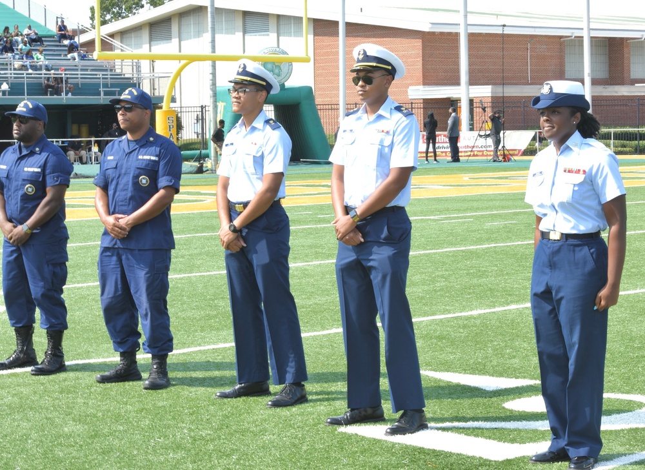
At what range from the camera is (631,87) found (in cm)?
5269

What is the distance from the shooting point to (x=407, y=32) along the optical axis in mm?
49156

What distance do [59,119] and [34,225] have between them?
35.3m

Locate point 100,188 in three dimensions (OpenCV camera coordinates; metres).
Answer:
(-1.54, -0.32, 6.76)

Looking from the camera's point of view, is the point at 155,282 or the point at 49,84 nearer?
the point at 155,282

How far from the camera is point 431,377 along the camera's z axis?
21.6 feet

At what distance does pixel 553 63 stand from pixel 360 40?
34.9 ft

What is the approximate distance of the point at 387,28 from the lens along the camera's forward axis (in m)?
49.8

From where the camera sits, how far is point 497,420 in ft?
18.0

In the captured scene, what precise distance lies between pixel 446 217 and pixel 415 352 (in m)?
11.4

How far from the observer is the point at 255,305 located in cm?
625

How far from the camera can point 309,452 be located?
498 centimetres

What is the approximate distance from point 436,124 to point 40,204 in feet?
93.7

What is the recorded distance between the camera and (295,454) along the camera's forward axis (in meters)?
4.97

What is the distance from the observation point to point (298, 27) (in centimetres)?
5231

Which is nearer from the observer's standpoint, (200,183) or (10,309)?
(10,309)

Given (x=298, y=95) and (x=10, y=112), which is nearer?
(x=10, y=112)

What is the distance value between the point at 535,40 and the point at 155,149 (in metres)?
48.1

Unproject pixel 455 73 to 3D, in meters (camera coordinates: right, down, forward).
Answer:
(6.86, -8.28, 50.19)

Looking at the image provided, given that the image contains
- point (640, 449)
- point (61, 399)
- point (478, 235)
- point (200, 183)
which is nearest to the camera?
point (640, 449)

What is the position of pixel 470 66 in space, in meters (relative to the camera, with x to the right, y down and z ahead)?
(7.65, -8.69, 50.41)

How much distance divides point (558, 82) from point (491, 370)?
256 centimetres

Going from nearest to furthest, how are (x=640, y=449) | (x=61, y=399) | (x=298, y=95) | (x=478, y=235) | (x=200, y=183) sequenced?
(x=640, y=449), (x=61, y=399), (x=478, y=235), (x=200, y=183), (x=298, y=95)
